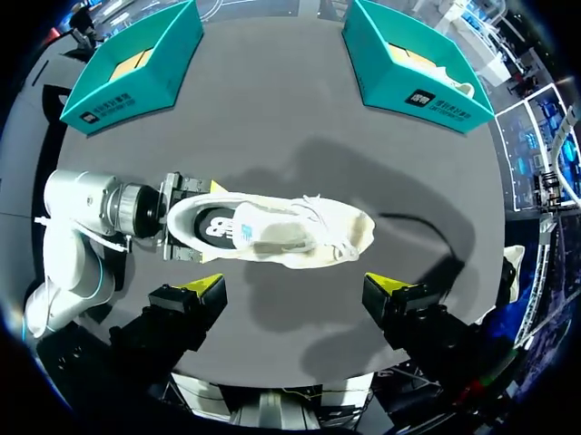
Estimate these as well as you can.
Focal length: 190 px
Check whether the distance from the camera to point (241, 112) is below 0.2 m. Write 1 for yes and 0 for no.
0
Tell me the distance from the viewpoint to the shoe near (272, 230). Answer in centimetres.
23.6 cm from the camera.
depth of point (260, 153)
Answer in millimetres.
It's roughly 320 mm from the lens.
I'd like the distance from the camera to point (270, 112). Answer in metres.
About 0.328 m.
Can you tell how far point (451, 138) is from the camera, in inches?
Roughly 14.4 in.
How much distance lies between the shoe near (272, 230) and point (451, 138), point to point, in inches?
20.5 in or so.
